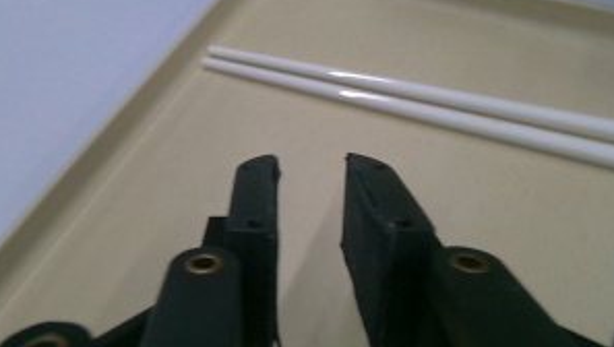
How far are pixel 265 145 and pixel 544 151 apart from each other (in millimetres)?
95

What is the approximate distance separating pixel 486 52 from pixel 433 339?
14.2cm

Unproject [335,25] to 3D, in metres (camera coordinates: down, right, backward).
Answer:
(-0.064, 0.012, -0.196)

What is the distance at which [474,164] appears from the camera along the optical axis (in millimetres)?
157

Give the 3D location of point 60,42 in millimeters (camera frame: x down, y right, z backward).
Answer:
(-62, -116, -199)

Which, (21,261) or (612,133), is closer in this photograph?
(21,261)

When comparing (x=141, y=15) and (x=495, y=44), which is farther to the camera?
(x=141, y=15)

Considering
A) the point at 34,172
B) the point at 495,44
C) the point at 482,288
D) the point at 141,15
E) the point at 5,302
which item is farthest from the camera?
the point at 141,15

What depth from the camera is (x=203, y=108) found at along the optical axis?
0.566 feet

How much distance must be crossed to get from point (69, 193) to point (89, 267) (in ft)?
0.091

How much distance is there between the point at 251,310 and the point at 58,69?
0.165m

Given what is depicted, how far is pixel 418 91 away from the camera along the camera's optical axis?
17.4cm

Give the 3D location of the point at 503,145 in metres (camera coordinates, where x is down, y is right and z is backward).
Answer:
(-0.010, 0.067, -0.161)

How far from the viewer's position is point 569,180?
15.3 centimetres

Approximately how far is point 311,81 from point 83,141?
93 millimetres

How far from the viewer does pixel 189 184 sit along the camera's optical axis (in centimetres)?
15.4

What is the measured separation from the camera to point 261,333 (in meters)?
0.081

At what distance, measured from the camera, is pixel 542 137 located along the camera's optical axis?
0.162 metres

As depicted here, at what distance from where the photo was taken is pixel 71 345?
0.058 meters

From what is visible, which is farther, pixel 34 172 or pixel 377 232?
pixel 34 172

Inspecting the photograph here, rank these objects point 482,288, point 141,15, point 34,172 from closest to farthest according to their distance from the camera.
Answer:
point 482,288
point 34,172
point 141,15

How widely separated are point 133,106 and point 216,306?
4.91 inches

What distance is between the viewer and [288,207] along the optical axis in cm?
14.9
